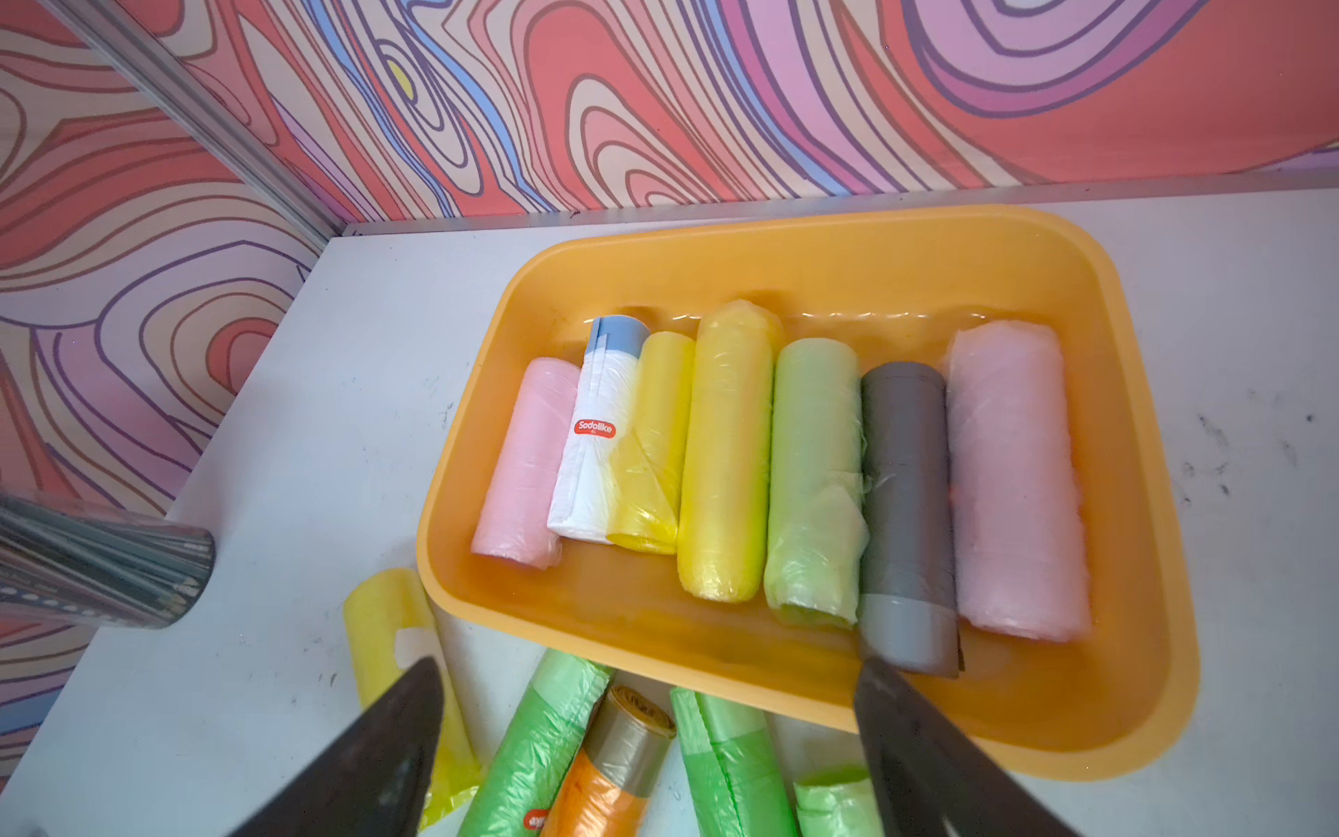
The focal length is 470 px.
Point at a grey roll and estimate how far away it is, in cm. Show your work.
Pixel: (906, 508)
Edges: (894, 363), (911, 670)
Size in the image = √((911 − 894)² + (670 − 363)²) = 307 px
Actual size ≈ 14.4 cm
Distance = focal length × actual size / size in the image = 470 × 14.4 / 307 = 22.0 cm
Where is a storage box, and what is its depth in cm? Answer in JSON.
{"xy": [796, 246], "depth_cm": 29.7}
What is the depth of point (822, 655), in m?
0.253
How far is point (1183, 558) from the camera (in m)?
0.172
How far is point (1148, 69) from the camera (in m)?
0.283
